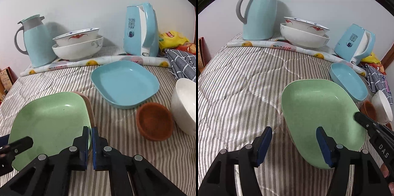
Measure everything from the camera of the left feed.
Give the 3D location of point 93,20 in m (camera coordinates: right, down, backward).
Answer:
(-0.011, -0.352, -0.343)

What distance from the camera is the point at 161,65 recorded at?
0.897 feet

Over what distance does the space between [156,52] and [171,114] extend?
0.270 meters

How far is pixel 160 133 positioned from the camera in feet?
0.452

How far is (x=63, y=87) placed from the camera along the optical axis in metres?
0.254

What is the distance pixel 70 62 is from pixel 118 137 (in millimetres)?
269

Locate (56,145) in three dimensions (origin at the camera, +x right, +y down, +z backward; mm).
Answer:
(-66, 76, -135)

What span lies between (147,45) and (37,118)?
0.361m

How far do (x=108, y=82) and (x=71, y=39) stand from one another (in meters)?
0.181

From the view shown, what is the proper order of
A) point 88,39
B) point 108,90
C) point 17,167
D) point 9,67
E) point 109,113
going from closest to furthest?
point 17,167
point 109,113
point 108,90
point 88,39
point 9,67

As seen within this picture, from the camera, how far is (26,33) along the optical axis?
9.91 inches

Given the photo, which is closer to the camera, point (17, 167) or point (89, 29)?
point (17, 167)

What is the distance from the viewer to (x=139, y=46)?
284 millimetres

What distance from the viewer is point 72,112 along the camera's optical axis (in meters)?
0.170

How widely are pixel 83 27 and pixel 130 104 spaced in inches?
16.31

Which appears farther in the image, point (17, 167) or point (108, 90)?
point (108, 90)

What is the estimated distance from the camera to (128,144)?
145 mm

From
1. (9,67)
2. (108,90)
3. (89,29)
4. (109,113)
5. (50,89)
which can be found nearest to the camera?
(109,113)

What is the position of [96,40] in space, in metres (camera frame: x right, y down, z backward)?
(-0.002, -0.181, -0.274)

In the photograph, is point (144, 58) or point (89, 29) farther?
point (89, 29)

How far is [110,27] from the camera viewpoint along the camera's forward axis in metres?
0.367

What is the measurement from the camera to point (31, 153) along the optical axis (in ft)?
0.403

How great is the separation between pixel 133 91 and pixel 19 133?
0.255 meters
